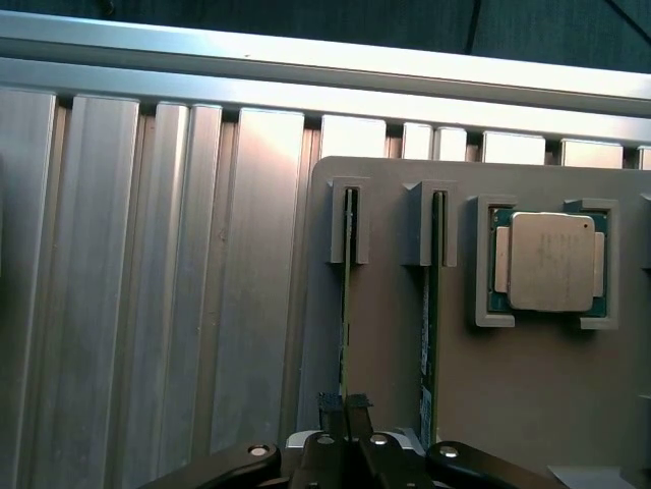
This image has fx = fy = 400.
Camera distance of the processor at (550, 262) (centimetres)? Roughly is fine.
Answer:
Around 17 centimetres.
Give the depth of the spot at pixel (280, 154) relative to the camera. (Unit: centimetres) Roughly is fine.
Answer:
Looks like 19 centimetres.
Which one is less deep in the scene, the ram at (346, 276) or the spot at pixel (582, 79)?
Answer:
The ram at (346, 276).
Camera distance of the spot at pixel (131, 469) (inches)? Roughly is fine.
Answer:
Maybe 7 inches.
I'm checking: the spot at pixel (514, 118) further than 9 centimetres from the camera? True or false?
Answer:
True
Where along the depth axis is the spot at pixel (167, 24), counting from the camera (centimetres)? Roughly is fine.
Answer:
About 104 centimetres from the camera.
